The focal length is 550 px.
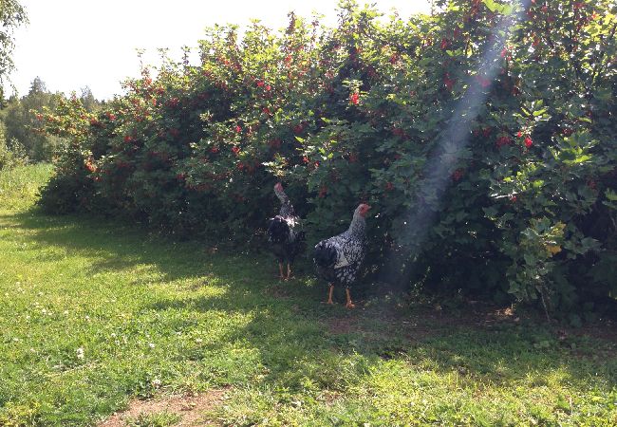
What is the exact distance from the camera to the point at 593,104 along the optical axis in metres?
5.68

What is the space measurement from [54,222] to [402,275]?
1099 cm

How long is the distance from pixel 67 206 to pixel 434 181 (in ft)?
43.1

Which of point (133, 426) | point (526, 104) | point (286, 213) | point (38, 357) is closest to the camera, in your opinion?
point (133, 426)

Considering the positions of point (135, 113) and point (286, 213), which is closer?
point (286, 213)

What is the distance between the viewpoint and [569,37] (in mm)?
6023

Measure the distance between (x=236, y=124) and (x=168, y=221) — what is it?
11.0ft

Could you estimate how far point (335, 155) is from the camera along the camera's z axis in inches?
265

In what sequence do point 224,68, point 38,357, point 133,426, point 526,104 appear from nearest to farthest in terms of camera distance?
1. point 133,426
2. point 38,357
3. point 526,104
4. point 224,68

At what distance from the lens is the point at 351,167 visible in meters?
6.79

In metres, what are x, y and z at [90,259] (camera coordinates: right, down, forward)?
(-3.80, 0.80, 9.58)

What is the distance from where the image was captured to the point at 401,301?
6590mm

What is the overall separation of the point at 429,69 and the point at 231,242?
536 cm

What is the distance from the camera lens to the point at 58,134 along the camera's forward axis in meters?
16.1

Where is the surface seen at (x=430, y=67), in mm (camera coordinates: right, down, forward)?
(1402, -1675, 6309)

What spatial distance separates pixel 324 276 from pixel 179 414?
2.85m

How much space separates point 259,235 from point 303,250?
2.23 metres

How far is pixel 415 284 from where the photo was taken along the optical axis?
6910 millimetres

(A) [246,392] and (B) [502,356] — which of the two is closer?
(A) [246,392]

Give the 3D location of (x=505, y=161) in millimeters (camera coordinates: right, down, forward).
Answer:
(2011, -528, 5605)

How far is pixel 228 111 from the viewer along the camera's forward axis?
11336 millimetres

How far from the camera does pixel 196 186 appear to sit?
9.84 metres

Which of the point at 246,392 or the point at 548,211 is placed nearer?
the point at 246,392
